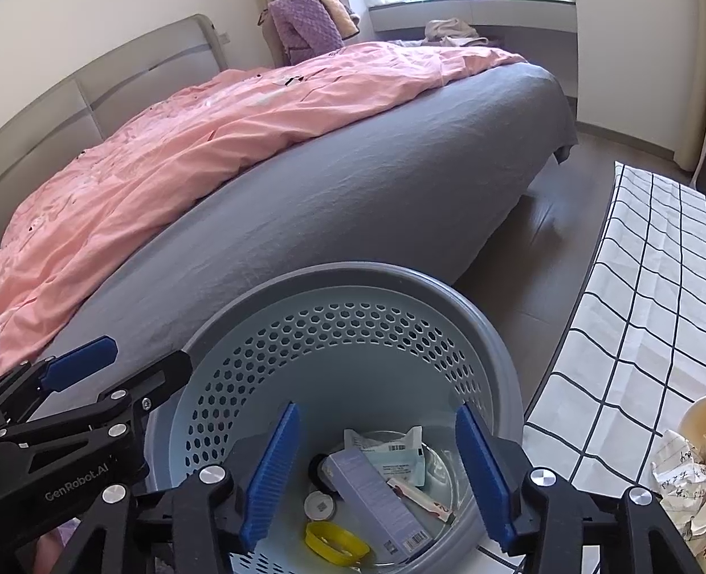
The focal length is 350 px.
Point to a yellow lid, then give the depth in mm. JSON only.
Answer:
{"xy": [334, 542], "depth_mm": 313}

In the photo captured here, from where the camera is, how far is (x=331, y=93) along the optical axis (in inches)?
21.20

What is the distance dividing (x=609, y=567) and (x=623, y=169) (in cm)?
47.4

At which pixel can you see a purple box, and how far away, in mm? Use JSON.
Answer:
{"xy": [378, 503], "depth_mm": 331}

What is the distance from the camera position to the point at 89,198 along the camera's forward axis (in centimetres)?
48.6

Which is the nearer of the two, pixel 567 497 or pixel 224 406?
pixel 567 497

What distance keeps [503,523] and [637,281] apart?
0.278 meters

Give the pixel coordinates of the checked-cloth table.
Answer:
(692, 292)

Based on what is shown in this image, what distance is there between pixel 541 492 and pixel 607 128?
6.756ft

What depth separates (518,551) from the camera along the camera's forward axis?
0.179ft

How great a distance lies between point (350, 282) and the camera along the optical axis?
0.988 ft

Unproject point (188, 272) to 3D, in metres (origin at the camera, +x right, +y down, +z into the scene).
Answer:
(-0.171, -0.018, 0.337)

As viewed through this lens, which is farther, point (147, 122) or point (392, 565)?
point (147, 122)

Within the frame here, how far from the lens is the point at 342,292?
0.308m

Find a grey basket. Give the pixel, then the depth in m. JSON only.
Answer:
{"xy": [356, 275], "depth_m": 0.295}

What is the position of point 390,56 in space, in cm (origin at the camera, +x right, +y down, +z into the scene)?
(9.0, -65.2, 82.8)

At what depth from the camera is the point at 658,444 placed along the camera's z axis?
0.462 ft

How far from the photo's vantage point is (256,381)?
33.1 cm

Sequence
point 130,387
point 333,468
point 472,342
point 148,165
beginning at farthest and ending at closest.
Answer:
1. point 148,165
2. point 333,468
3. point 472,342
4. point 130,387

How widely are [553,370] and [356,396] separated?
24.2 centimetres

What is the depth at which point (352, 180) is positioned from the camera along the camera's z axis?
41.6cm
